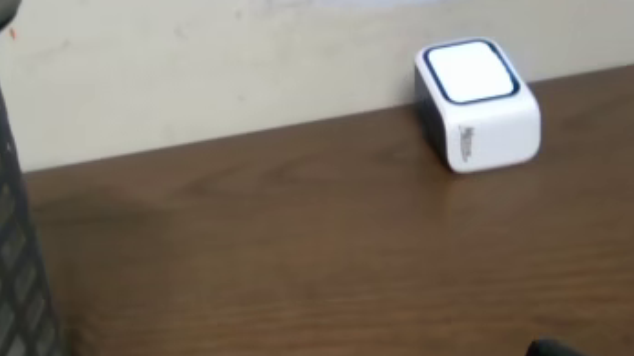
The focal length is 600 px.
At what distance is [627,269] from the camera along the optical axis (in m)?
0.471

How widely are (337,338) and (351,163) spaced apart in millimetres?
231

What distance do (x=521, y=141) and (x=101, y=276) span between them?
40.0 cm

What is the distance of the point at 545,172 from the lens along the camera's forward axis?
1.901ft

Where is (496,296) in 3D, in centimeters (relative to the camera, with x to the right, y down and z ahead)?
(12.7, 8.6, 45.6)

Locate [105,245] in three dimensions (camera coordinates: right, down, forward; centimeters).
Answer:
(-20.0, 6.4, 53.8)

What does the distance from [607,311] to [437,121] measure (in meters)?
0.222

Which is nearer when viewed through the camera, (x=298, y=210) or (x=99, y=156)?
(x=298, y=210)

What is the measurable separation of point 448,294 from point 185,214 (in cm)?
25.5

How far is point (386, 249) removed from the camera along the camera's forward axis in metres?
0.508

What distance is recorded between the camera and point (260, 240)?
531 mm

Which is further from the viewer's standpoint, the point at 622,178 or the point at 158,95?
the point at 158,95

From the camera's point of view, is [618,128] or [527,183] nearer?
[527,183]

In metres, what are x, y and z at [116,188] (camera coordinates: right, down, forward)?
(-0.218, 0.012, 0.620)

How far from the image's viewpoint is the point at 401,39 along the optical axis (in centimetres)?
67.4

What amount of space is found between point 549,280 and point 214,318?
0.249m

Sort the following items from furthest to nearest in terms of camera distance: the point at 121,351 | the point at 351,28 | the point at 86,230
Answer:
the point at 351,28 → the point at 86,230 → the point at 121,351

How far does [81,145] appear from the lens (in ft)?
2.184

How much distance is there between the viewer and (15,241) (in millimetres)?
283

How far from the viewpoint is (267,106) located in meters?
0.686

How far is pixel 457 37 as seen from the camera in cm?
68.6

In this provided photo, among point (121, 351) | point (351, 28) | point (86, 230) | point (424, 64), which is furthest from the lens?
point (351, 28)

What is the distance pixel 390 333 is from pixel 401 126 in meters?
0.295
